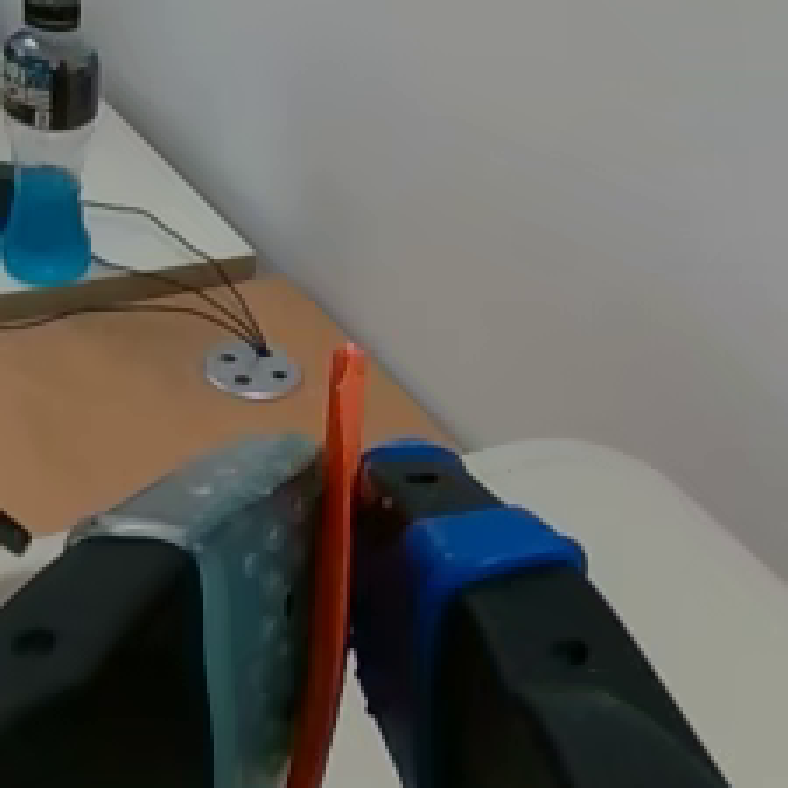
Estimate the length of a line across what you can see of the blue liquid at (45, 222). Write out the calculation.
Physical size: about 9.2 cm
Edges: (45, 166), (45, 285)
Size in the image = 285 - 166 = 119 px
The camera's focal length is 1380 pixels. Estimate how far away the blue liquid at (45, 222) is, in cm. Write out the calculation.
Distance from the camera = focal length * physical size / size in the image = 1380 * 9.2 / 119 = 106.7 cm
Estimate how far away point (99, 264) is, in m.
1.109
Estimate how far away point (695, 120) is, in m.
0.786
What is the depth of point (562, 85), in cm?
86.3
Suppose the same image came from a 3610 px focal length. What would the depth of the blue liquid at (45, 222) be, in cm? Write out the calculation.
Distance from the camera = focal length * physical size / size in the image = 3610 * 9.2 / 119 = 279.1 cm
